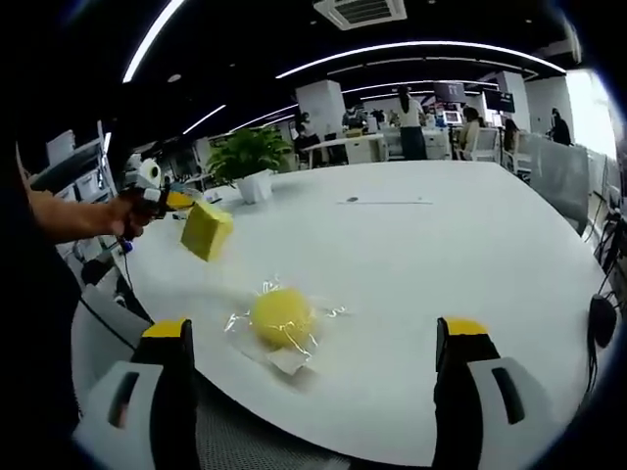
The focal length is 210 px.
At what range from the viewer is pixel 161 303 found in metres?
0.358

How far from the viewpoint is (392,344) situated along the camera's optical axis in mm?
202

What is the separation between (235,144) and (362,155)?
2.667 meters

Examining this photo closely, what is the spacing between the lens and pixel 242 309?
1.016 feet

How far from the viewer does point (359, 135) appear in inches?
139.45

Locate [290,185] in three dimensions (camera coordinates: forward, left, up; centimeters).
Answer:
(102.5, 12.5, 23.3)

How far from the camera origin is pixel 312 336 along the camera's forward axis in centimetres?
24.0

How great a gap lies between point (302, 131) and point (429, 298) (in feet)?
16.609

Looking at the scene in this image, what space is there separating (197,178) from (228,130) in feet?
5.727

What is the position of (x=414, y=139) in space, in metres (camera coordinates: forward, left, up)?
(2.250, -1.281, 1.184)

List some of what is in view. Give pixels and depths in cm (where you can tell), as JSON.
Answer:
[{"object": "potted plant", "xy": [250, 157], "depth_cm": 76.1}, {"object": "yellow square silicone block", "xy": [208, 230], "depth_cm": 28.9}, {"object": "round yellow silicone block", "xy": [282, 315], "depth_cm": 23.1}, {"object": "chair", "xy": [559, 178]}, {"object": "white table", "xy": [441, 245], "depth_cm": 33.4}]

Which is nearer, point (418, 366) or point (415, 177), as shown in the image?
point (418, 366)

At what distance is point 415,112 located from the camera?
81.17 inches

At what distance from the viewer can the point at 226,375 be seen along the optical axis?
199mm

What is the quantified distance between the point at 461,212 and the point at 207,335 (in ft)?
1.929

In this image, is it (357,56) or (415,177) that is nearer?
(415,177)

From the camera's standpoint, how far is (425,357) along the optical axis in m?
0.171

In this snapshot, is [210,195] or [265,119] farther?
[265,119]
